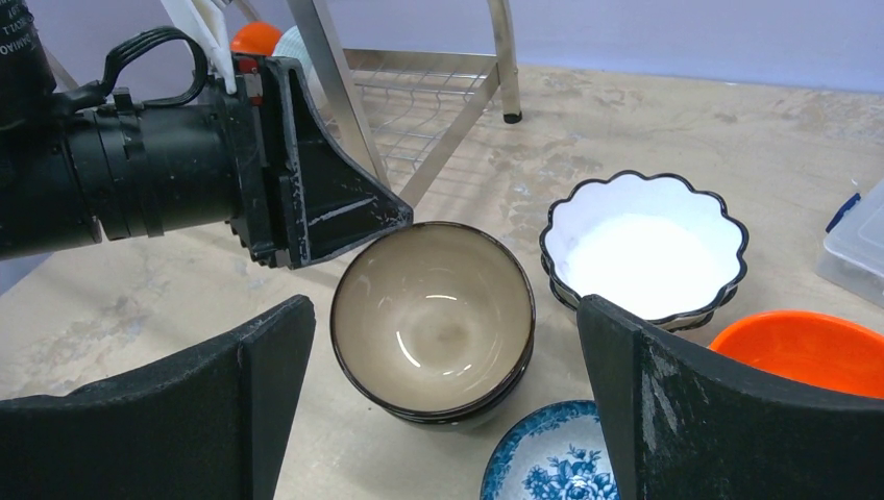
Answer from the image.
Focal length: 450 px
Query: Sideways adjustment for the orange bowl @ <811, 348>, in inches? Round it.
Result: 8 inches to the right
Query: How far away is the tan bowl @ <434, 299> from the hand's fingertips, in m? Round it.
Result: 0.17 meters
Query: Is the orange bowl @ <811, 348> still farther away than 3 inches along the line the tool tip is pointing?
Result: no
